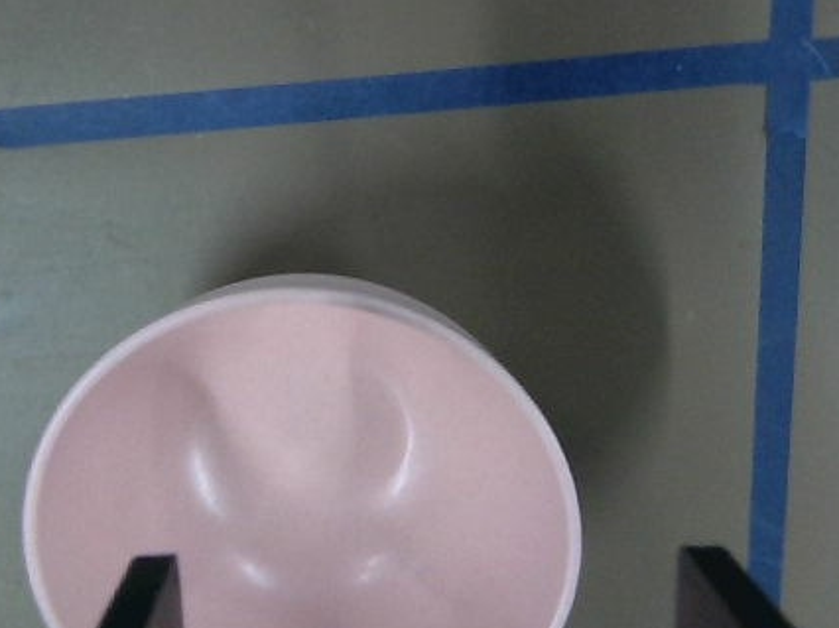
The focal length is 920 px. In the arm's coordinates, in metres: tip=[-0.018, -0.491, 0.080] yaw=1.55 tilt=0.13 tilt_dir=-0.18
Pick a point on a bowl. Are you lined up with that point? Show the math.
Bowl: pixel (306, 524)
Going straight down, the gripper lands at: (411, 408)
Error right in the image ≈ -0.028 m
Error up in the image ≈ -0.037 m
Image right, in the arm's axes = (cos(yaw), sin(yaw)) = (cos(1.55), sin(1.55)) = (0.021, 1.000)
Image up, in the arm's axes = (-sin(yaw), cos(yaw)) = (-1.000, 0.021)
Move = error right * image right + error up * image up = -0.028 * (0.021, 1.000) + (-0.037) * (-1.000, 0.021) = (0.036, -0.029) m
Goal = tip + move = (-0.018, -0.491) + (0.036, -0.029) = (0.018, -0.520) m
Length of the move = sqrt(0.036^2 + (-0.029)^2) = 0.046 m
Lined up (within 0.02 m)? 0.046 >= 0.02, so no
